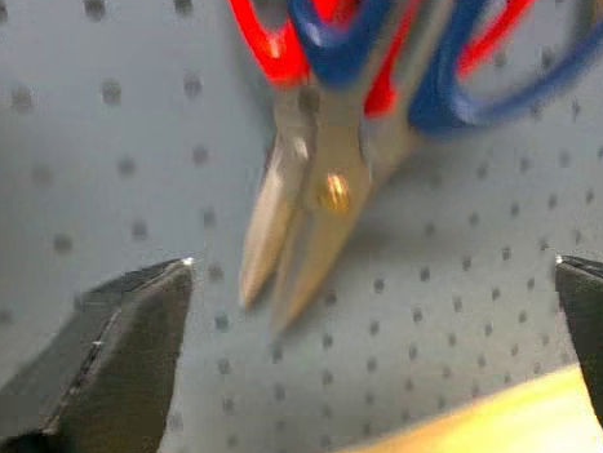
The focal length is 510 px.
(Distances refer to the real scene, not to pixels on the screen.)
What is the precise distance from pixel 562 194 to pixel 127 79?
20.7 centimetres

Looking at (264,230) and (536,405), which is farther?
(536,405)

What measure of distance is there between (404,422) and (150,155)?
215mm

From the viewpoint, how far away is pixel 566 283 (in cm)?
9.8

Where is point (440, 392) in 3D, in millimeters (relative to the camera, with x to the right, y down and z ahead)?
(82, 98, 293)

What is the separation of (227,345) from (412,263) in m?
0.093

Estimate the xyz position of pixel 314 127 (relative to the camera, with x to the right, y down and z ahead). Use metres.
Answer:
(0.004, -0.028, 0.142)

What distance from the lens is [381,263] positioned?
9.10 inches

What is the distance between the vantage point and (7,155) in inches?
6.36

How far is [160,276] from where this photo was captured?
9.0cm

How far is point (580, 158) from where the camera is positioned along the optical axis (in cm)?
24.0

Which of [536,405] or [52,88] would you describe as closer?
[52,88]

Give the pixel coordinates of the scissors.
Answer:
(354, 167)

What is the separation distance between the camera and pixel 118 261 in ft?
0.618

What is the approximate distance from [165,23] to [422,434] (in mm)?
258

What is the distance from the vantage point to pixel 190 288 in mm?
104

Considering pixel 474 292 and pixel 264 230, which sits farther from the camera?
pixel 474 292

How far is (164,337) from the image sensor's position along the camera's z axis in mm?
89
